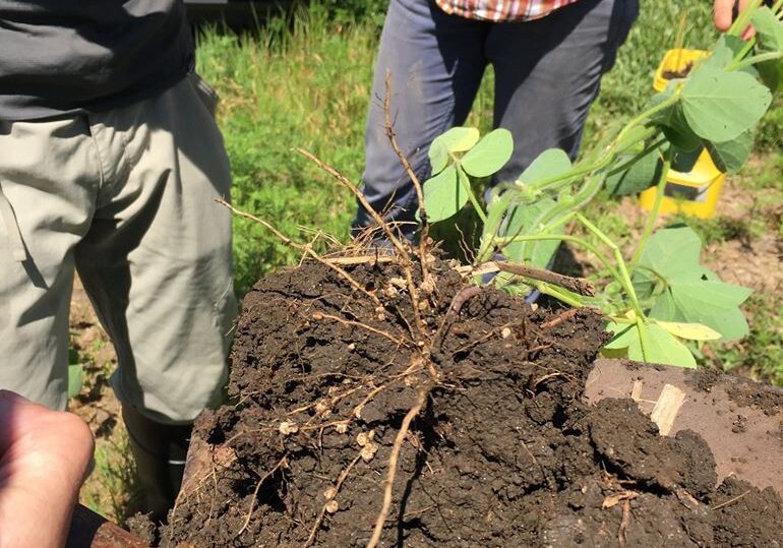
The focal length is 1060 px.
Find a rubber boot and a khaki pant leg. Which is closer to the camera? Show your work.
Rubber boot: at (157, 461), depth ≈ 226.9 cm
Khaki pant leg: at (162, 253), depth ≈ 201.8 cm
Compare the depths: 201.8 < 226.9
Closer: khaki pant leg
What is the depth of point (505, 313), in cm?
158.8
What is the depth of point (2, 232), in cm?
180.1
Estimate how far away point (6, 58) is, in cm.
172.2
